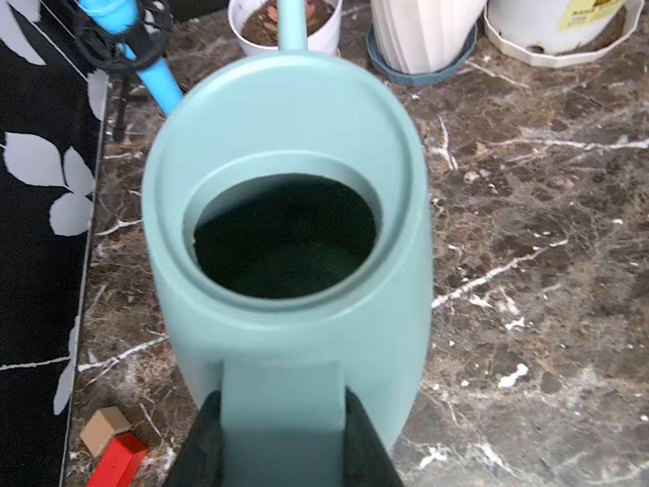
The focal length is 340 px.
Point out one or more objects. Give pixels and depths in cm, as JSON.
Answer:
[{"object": "red block", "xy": [114, 467], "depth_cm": 32.6}, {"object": "tan block", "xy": [104, 424], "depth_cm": 33.6}]

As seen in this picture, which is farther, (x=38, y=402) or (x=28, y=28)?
(x=28, y=28)

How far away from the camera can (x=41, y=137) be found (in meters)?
0.424

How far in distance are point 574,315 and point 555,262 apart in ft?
0.158

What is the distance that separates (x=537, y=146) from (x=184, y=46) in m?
0.525

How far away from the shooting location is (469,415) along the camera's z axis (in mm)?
336

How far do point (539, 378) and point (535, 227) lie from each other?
13.7 cm

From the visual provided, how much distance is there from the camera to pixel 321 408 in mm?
75

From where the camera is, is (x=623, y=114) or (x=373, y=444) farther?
(x=623, y=114)

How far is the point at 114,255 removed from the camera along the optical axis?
1.383 feet

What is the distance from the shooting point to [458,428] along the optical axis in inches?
13.15

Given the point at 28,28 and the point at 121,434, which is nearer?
the point at 121,434

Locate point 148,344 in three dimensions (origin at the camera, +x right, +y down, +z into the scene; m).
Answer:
(-0.208, 0.110, 0.384)

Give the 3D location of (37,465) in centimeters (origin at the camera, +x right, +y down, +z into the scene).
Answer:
(-32.8, 23.5, 36.8)

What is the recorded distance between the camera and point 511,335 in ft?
1.153

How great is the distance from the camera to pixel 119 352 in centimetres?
38.5

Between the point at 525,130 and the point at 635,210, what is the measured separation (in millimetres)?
124

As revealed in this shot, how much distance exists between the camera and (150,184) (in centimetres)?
7.8
